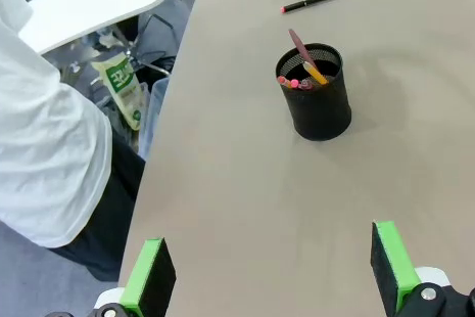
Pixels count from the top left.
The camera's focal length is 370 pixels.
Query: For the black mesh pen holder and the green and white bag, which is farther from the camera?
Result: the green and white bag
